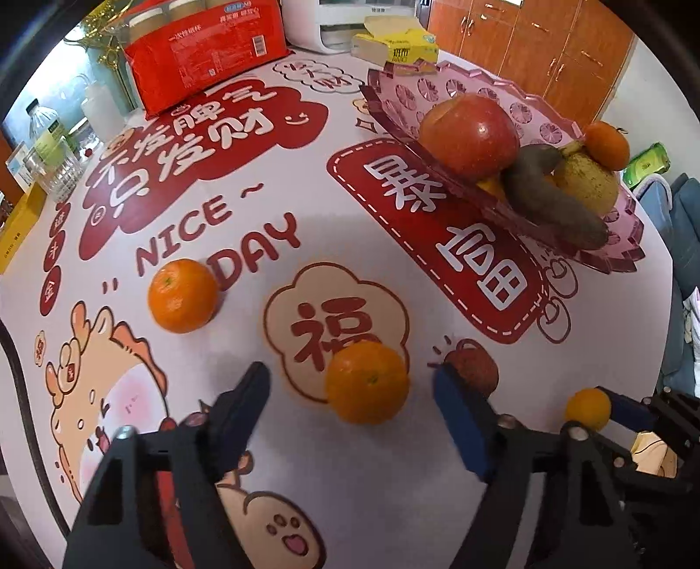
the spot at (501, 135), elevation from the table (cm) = 8
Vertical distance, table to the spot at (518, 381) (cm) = 0
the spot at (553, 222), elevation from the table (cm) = 7
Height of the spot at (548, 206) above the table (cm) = 7
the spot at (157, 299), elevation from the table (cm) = 3
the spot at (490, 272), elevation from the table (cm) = 0
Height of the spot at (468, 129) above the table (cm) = 8
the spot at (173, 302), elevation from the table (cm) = 3
